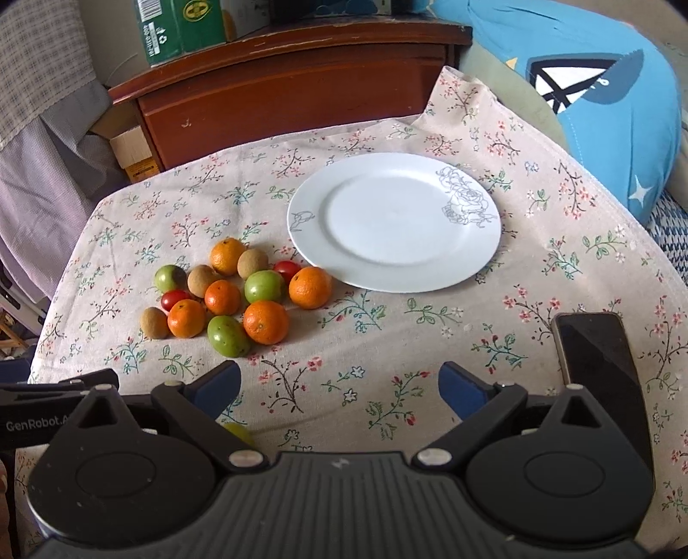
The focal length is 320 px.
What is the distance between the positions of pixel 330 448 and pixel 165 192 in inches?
15.41

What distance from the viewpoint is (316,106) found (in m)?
0.39

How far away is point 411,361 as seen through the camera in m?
0.22

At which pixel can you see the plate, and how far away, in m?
(310,241), 0.279 m

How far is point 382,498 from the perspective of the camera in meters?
0.05

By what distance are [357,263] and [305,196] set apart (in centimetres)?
10.4

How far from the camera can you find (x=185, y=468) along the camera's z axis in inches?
1.94

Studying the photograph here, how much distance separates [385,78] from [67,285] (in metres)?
0.50

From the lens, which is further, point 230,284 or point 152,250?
point 152,250

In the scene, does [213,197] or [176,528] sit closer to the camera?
[176,528]

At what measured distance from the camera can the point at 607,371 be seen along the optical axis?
17.4 cm

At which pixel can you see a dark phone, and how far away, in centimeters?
[598,353], 18.5 centimeters

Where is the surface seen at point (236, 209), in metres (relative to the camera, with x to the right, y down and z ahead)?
(-0.116, -0.090, 0.341)

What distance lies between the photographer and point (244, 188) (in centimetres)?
36.8

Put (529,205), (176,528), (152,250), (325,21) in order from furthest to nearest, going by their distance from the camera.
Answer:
(325,21) → (152,250) → (529,205) → (176,528)

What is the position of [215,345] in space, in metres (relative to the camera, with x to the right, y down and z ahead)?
(-0.090, 0.041, 0.219)

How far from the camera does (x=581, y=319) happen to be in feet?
0.67

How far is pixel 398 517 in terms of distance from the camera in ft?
0.14

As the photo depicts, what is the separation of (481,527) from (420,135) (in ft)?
1.45
